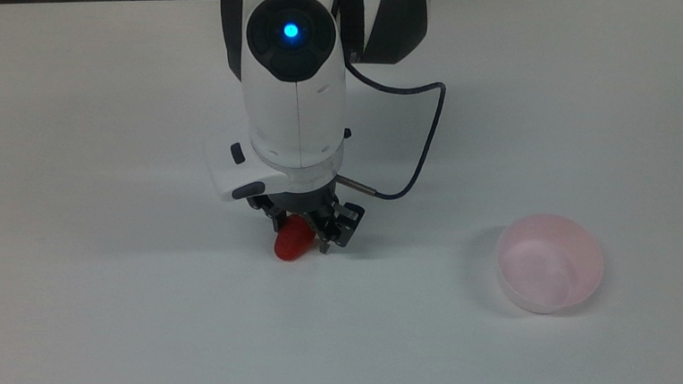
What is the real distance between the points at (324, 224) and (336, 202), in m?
0.04
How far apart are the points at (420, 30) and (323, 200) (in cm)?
19.3
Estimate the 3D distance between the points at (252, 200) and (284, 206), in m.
0.10
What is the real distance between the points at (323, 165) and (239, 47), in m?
0.13
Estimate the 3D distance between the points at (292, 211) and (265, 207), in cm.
10.3
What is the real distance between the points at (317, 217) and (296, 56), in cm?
26.7
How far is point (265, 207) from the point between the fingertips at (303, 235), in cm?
6.3
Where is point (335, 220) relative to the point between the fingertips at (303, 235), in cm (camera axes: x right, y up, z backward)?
3.9, 1.3, 5.2
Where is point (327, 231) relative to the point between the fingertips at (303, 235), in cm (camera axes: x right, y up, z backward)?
3.0, 0.0, 6.1
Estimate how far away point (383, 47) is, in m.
0.70
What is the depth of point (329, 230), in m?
0.89
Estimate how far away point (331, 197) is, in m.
0.82
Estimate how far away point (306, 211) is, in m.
0.80
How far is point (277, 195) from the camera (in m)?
0.79
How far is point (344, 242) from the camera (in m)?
0.87
